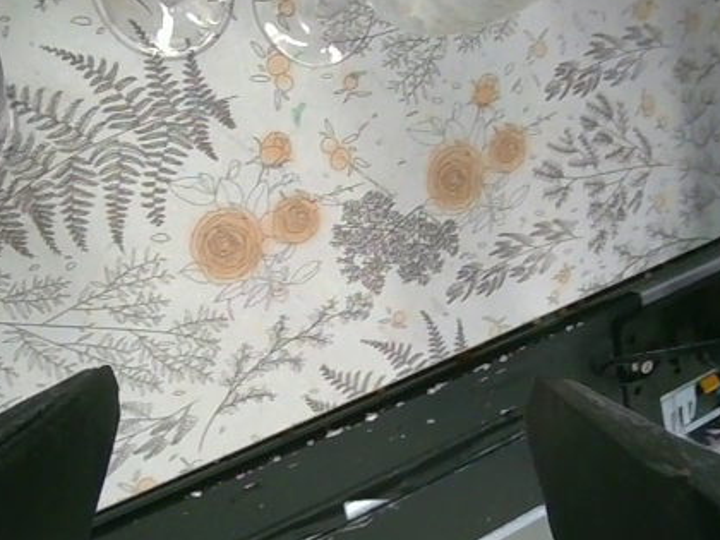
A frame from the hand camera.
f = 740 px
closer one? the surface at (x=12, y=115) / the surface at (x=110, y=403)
The surface at (x=110, y=403)
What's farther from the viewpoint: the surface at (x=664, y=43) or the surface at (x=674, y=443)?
The surface at (x=664, y=43)
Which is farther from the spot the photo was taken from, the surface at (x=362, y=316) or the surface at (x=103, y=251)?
The surface at (x=362, y=316)
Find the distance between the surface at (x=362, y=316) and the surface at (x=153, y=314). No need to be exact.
Approx. 12 centimeters
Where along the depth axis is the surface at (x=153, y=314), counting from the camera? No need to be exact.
Approx. 38 centimeters
